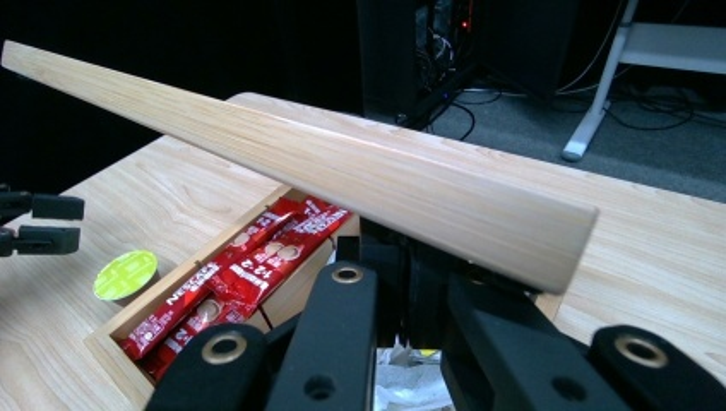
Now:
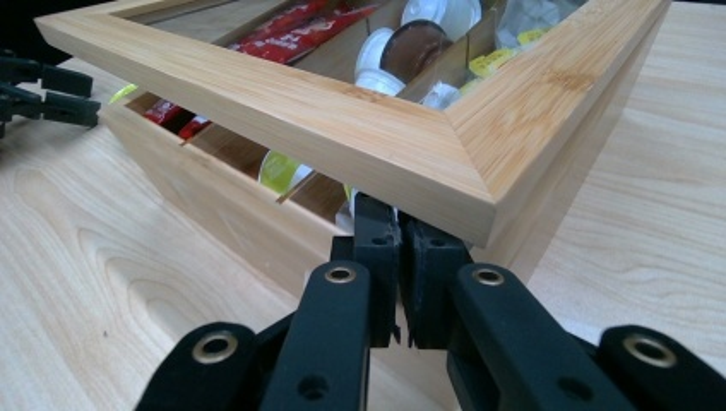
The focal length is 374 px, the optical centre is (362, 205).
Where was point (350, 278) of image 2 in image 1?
on the gripper
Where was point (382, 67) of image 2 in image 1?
hidden
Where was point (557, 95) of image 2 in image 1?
out of view
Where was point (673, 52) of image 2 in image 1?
[603, 238]
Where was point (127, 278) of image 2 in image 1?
out of view
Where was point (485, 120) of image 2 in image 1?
out of view
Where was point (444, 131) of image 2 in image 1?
out of view
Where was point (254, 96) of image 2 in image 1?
out of view
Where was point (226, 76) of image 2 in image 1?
hidden
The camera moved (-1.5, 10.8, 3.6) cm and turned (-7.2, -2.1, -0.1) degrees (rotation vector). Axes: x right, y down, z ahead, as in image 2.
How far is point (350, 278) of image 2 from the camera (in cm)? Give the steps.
In image 1: it moves with the camera, so can't triangulate
Depth ≈ 7.0 cm
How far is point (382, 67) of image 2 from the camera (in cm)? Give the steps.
In image 1: hidden, so can't triangulate
Depth ≈ 22.3 cm
